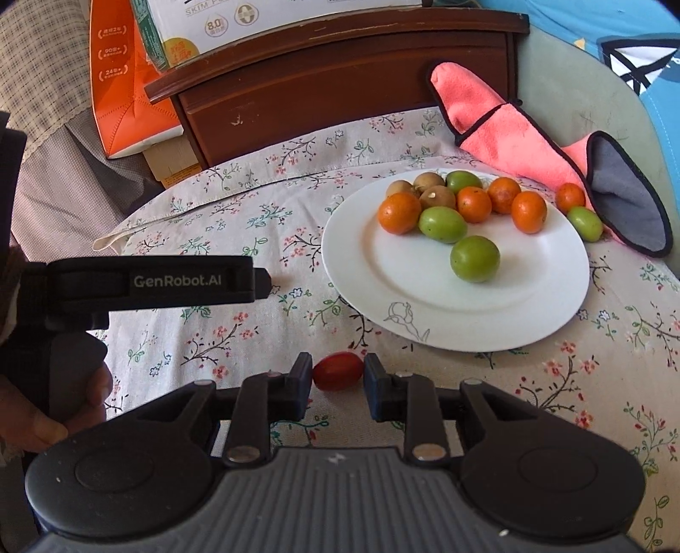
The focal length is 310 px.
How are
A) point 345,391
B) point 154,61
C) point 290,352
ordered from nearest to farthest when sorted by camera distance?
point 345,391 → point 290,352 → point 154,61

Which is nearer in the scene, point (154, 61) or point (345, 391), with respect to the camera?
point (345, 391)

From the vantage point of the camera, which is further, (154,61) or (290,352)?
(154,61)

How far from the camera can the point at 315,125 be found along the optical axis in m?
0.360

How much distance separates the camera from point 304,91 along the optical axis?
0.327 m

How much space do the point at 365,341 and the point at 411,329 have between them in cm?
3.2

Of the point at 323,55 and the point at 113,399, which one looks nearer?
the point at 113,399

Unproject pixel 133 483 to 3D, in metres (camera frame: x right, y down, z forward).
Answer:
(-0.037, 0.036, 0.041)

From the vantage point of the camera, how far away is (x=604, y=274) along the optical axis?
178mm

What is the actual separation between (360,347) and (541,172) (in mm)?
254

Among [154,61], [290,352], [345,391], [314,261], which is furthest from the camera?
[154,61]

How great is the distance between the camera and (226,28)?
11.21 inches

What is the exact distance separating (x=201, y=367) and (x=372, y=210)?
7.19 inches

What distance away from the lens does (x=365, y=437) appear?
5.76 inches

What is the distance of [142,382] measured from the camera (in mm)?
202

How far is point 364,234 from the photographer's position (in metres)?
0.241

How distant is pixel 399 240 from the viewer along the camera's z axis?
0.236 metres

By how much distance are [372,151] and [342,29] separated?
0.154 m

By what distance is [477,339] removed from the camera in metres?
0.154

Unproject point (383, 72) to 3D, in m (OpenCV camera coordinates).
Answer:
(0.059, -0.257, 0.317)

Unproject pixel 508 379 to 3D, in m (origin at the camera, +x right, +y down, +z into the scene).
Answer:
(0.094, 0.051, 0.150)

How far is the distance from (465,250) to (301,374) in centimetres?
12.9

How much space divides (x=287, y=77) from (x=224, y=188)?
15.6 centimetres
